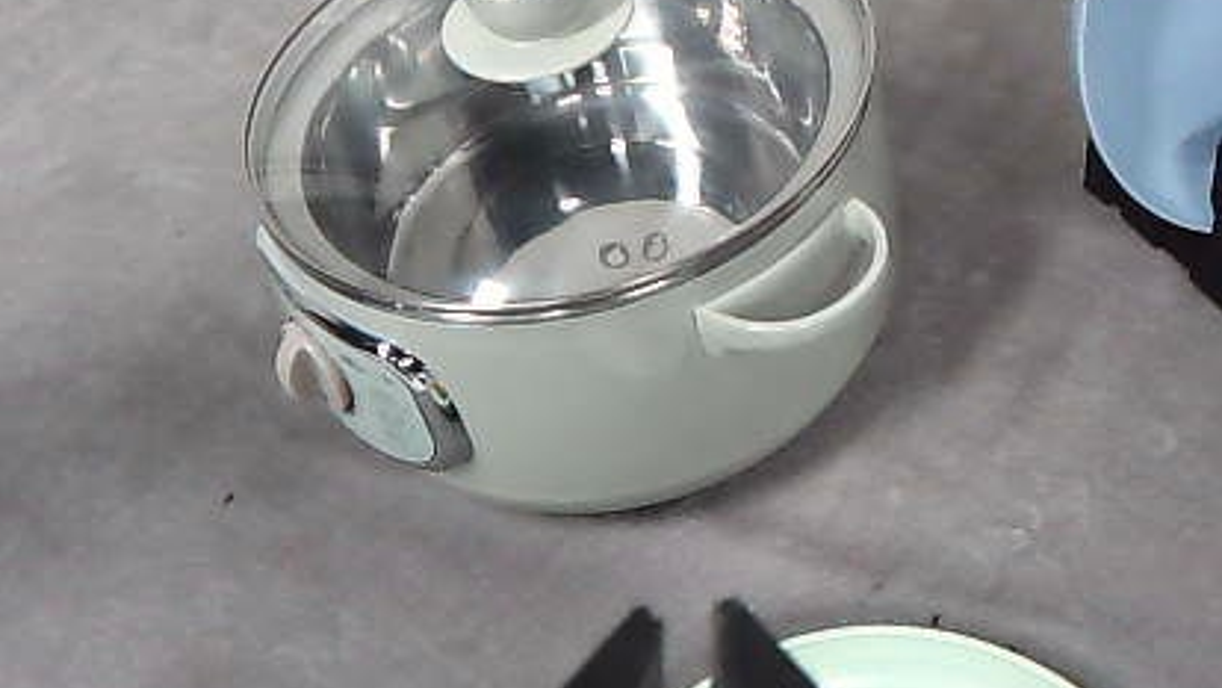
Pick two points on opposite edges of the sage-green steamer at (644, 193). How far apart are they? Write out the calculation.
Real size ≈ 23.0 cm
Edges: (254, 237), (882, 167)
Size in pixels = √((882 - 254)² + (237 - 167)²) = 632 px
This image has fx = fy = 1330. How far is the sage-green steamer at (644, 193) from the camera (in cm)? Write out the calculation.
Distance = focal length · real size / size in pixels = 1330 · 23.0 / 632 = 48.4 cm
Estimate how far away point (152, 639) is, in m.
0.53
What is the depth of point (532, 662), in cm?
50.0
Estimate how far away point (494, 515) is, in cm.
54.5
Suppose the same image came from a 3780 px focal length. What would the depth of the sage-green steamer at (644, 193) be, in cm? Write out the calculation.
Distance = focal length · real size / size in pixels = 3780 · 23.0 / 632 = 137.6 cm
